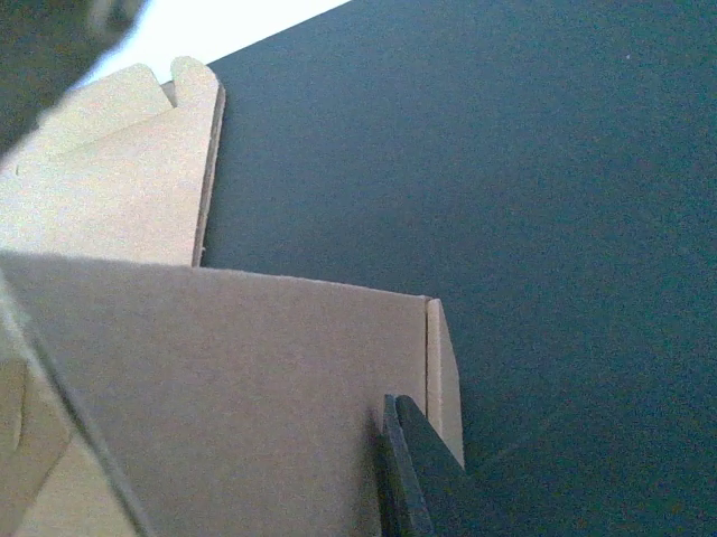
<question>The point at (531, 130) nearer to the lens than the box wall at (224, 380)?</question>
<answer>nope</answer>
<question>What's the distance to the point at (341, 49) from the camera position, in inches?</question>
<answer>17.5 in</answer>
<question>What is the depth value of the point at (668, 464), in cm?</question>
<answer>17.8 cm</answer>
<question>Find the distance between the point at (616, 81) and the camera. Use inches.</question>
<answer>11.7 in</answer>
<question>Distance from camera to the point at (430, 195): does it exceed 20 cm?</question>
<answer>yep</answer>
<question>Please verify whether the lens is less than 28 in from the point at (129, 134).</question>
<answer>yep</answer>
